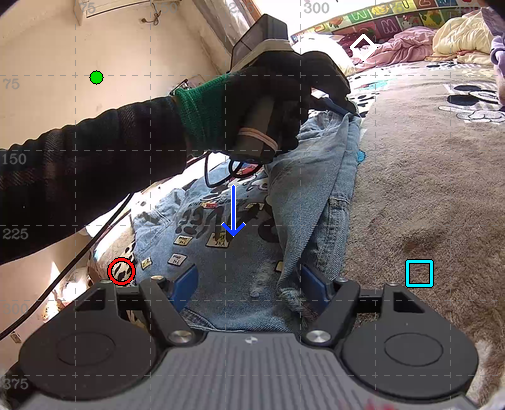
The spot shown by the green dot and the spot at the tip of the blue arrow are 2.039 meters apart.
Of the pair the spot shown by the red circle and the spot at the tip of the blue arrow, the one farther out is the spot shown by the red circle.
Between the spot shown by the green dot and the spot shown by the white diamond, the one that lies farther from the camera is the spot shown by the green dot.
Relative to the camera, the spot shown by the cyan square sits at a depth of 0.110 meters.
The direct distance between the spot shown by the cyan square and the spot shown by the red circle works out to 0.376 meters.
